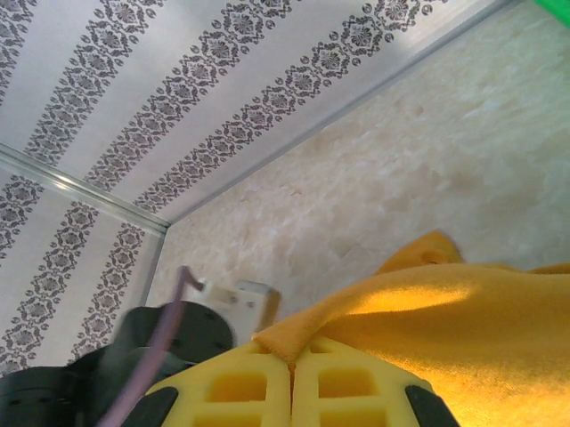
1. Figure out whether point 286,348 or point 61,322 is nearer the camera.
point 286,348
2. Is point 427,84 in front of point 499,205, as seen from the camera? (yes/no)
no
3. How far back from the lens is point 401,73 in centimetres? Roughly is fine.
53 cm
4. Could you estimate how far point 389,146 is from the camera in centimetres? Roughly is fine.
48 cm
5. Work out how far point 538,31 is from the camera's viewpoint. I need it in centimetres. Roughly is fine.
38 cm
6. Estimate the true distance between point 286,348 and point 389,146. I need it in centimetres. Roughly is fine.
45 cm
